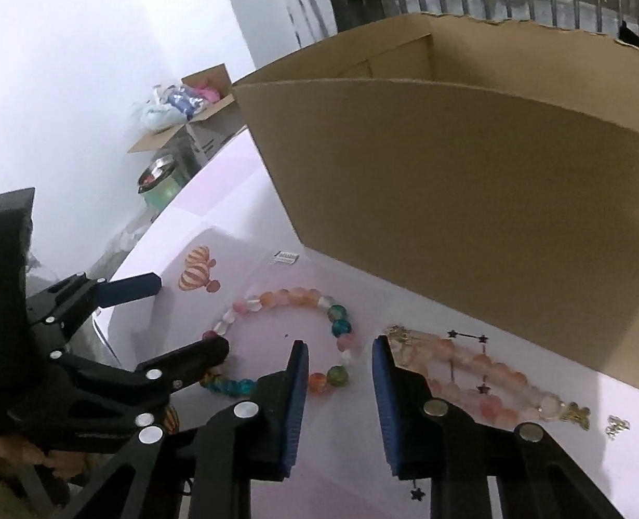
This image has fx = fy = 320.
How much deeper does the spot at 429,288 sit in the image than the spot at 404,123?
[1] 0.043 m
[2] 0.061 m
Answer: 2
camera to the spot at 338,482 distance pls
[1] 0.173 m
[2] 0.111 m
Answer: 2
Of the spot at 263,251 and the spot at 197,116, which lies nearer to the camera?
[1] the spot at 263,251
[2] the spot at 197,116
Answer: 1
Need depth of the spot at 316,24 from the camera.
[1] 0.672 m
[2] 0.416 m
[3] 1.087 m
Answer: 3
